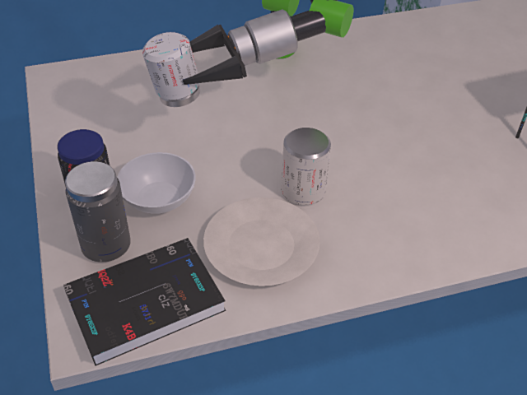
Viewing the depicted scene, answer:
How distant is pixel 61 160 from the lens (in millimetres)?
1039

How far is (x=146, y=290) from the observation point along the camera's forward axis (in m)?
0.964

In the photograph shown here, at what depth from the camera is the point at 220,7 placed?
311.7 cm

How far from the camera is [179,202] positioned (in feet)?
3.497

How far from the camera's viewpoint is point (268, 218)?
3.571 ft

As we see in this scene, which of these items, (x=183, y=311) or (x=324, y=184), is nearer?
(x=183, y=311)

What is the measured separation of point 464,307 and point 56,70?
1.305m

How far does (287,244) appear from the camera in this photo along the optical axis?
1052mm

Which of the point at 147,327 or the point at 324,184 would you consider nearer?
the point at 147,327

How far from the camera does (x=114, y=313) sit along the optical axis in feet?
3.071

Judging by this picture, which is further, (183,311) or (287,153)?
(287,153)

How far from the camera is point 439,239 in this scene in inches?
42.15

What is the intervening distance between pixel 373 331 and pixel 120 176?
1065 mm

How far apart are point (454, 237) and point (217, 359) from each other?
0.962m

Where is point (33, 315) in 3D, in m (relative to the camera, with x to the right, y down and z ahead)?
(-0.654, 0.336, 1.940)

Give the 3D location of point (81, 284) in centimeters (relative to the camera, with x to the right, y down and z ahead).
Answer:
(-25.9, 12.3, 96.9)

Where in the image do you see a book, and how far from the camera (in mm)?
(143, 299), 952 mm

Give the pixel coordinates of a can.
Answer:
[305, 165]

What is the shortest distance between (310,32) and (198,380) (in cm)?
106.9
